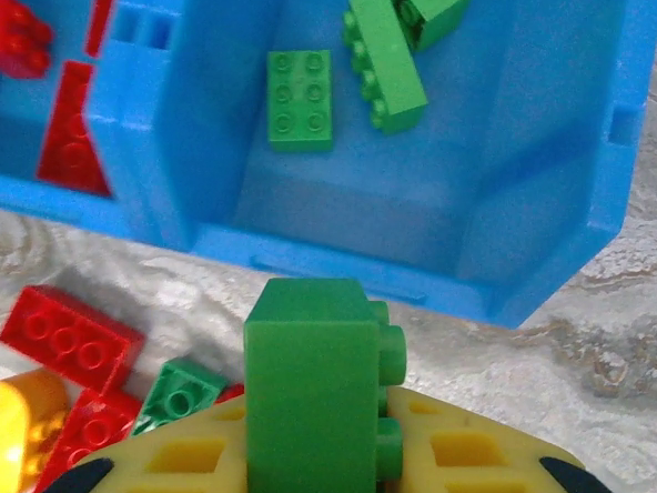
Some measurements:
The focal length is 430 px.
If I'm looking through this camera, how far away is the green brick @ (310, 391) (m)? 0.064 m
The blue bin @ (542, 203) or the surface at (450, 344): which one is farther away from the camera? the surface at (450, 344)
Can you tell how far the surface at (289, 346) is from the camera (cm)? 6.3 cm
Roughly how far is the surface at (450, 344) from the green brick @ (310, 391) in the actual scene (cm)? 18.5 cm
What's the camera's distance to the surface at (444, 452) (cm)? 7.1 cm
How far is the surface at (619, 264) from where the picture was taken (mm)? 234 mm
